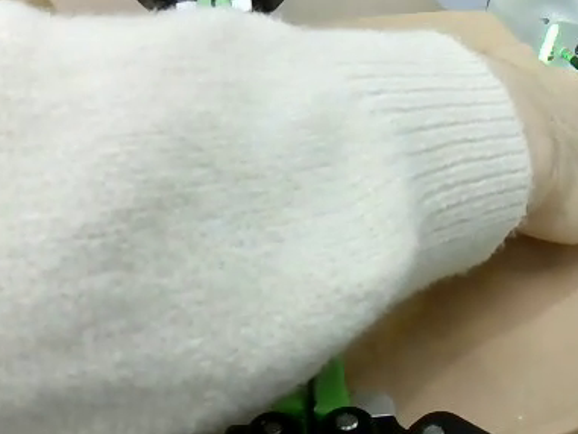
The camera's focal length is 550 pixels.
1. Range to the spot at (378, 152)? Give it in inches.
4.2 inches
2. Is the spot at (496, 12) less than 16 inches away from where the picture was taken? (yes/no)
No
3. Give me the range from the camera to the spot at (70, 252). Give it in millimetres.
75 millimetres
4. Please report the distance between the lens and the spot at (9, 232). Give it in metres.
0.072 metres
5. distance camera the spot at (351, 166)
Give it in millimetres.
103 millimetres
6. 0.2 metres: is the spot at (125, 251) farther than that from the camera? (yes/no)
No
